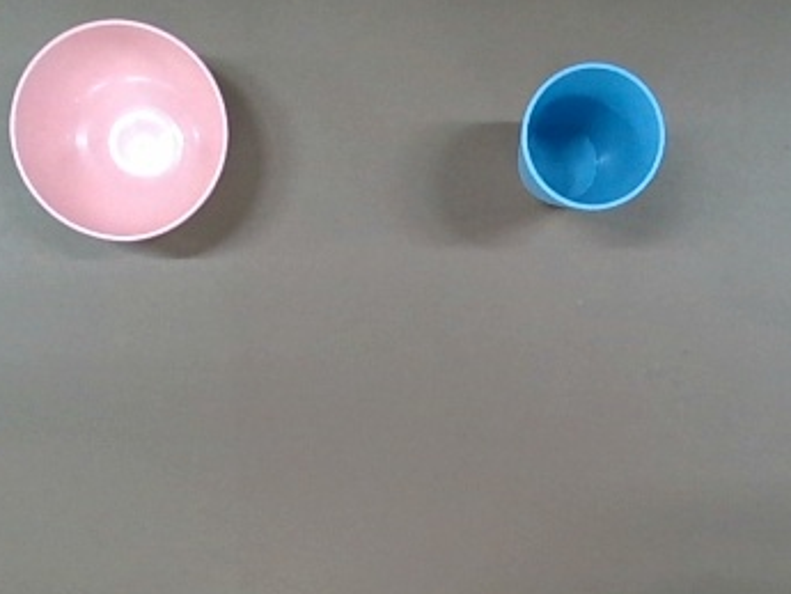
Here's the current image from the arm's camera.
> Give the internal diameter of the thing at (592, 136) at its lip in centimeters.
7.6
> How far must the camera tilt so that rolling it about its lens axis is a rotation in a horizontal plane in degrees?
0
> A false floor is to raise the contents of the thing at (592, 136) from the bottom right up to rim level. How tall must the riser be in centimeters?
10.3
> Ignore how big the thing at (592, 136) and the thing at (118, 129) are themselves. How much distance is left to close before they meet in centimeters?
18.4
